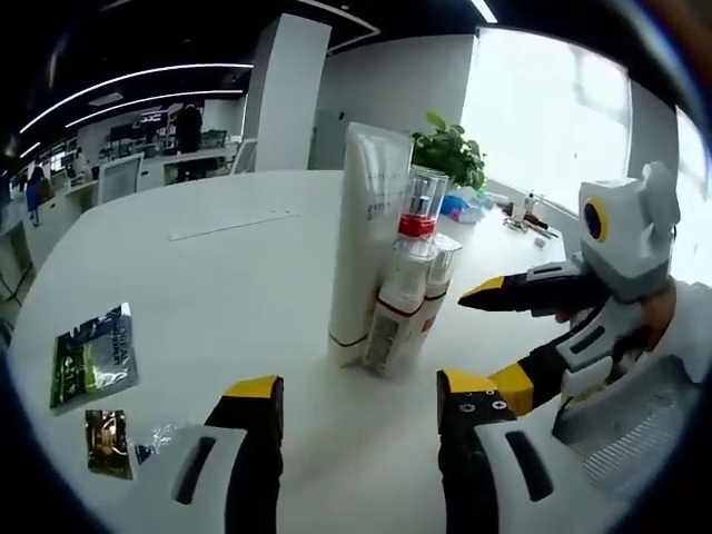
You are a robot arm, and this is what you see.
How far off is the smaller white bottle at column 442, row 273 from whoever took this picture? In cm, please. Answer in a sentence.
Answer:
The camera is separated from the smaller white bottle at column 442, row 273 by 16.4 cm.
Which has more distance from the camera: the potted plant at column 451, row 149 or the tall white tube at column 365, row 224? Answer in a sentence.
Answer:
Between the tall white tube at column 365, row 224 and the potted plant at column 451, row 149, the greater distance from the camera belongs to the potted plant.
Which is nearer in depth, the spot at pixel column 415, row 308 or the spot at pixel column 310, row 117? Answer in a sentence.
Answer:
For the spot at pixel column 415, row 308 versus the spot at pixel column 310, row 117, closer to the camera is the spot at pixel column 415, row 308.
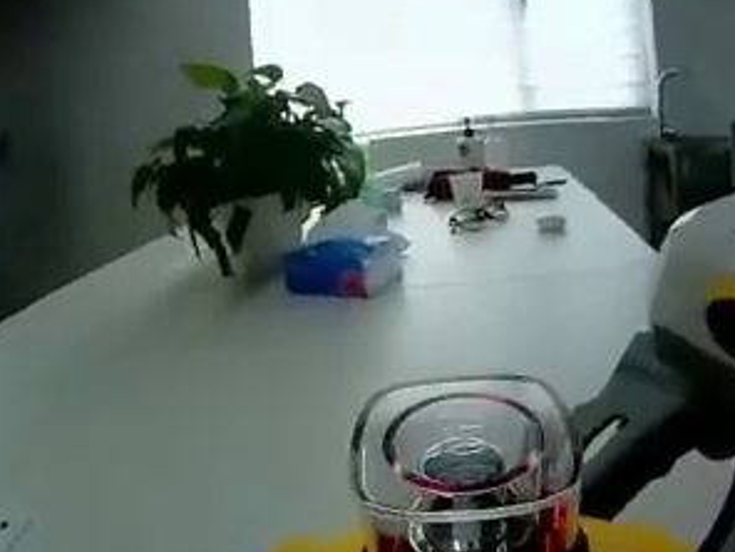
How far off is the white table at column 45, row 436 from whoever took this picture? In cm, please. Answer in a sentence.
Answer:
The camera is separated from the white table at column 45, row 436 by 43.5 cm.
Which has more distance from the camera: the spot at pixel column 505, row 165 or the spot at pixel column 147, row 63? Answer in a sentence.
Answer:
Between the spot at pixel column 147, row 63 and the spot at pixel column 505, row 165, the greater distance from the camera belongs to the spot at pixel column 147, row 63.
Which is nearer in depth, the spot at pixel column 289, row 346 or the spot at pixel column 180, row 60? Answer in a sentence.
Answer:
For the spot at pixel column 289, row 346 versus the spot at pixel column 180, row 60, closer to the camera is the spot at pixel column 289, row 346.
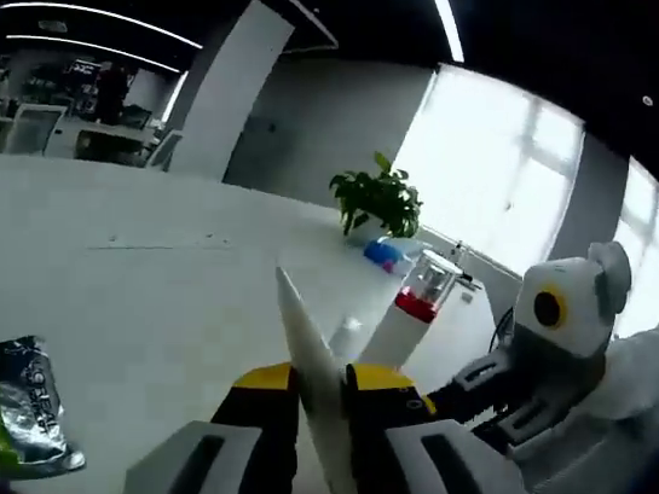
How far off is the table at column 114, row 284 from whoever took this picture? In cm, please. Answer in a sentence.
Answer:
The camera is separated from the table at column 114, row 284 by 21.9 cm.
Which has more distance from the camera: the potted plant at column 377, row 198 or the spot at pixel column 304, row 256? Answer in a sentence.
Answer:
Between the spot at pixel column 304, row 256 and the potted plant at column 377, row 198, the greater distance from the camera belongs to the potted plant at column 377, row 198.
Which is nearer in depth, the spot at pixel column 279, row 155 or the spot at pixel column 400, row 330? Answer in a sentence.
Answer:
For the spot at pixel column 279, row 155 versus the spot at pixel column 400, row 330, closer to the camera is the spot at pixel column 400, row 330.
